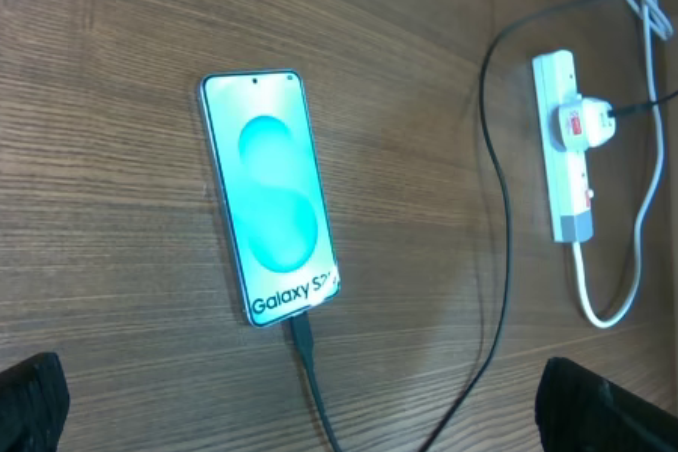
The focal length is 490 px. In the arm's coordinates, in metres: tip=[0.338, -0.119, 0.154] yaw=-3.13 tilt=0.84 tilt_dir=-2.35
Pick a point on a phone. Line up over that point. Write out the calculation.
Phone: pixel (253, 100)
Going straight down, the gripper lands at: (84, 305)
Offset right in the image ≈ 0.084 m
Offset up in the image ≈ 0.113 m
Image right, in the arm's axes = (cos(yaw), sin(yaw)) = (cos(-3.13), sin(-3.13)) = (-1.000, -0.012)
Image up, in the arm's axes = (-sin(yaw), cos(yaw)) = (0.012, -1.000)
Move = offset right × image right + offset up × image up = 0.084 × (-1.000, -0.012) + 0.113 × (0.012, -1.000) = (-0.083, -0.114) m
Goal = tip + move = (0.338, -0.119) + (-0.083, -0.114) = (0.255, -0.233) m
Distance to move = √((-0.083)² + (-0.114)²) = 0.141 m
Lined up already (within 0.02 m)? 0.141 ≥ 0.02, so no
